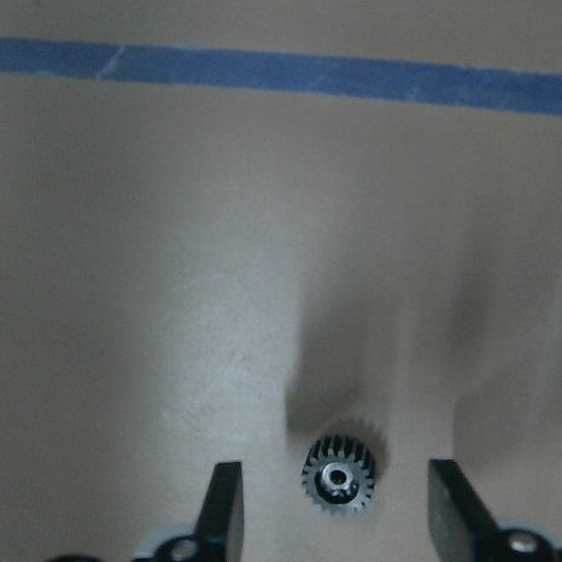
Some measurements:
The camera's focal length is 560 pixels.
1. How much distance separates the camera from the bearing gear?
about 16.8 cm
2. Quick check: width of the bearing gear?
about 2.2 cm
